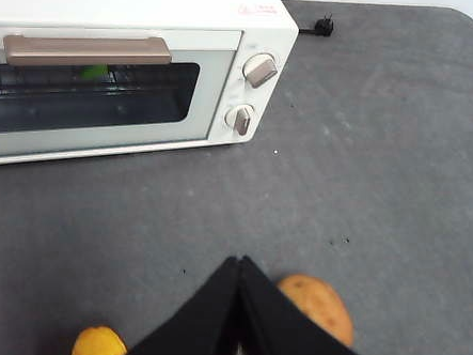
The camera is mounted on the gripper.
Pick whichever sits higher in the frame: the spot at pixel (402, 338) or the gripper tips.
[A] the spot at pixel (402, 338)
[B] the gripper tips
B
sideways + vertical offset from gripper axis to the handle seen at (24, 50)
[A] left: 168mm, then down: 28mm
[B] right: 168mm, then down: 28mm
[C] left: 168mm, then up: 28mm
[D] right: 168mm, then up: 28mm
C
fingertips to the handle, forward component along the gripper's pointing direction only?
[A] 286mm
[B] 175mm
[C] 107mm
A
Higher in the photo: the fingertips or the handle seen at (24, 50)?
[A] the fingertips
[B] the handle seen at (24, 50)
B
